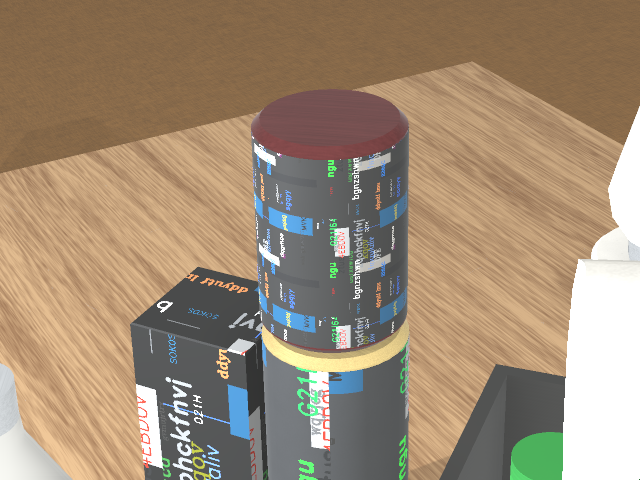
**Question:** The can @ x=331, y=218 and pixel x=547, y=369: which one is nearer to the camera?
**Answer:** the can @ x=331, y=218

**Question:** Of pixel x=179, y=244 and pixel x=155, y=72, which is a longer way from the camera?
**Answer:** pixel x=155, y=72

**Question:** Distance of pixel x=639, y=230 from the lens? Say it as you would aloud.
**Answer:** one thousand one hundred three millimetres

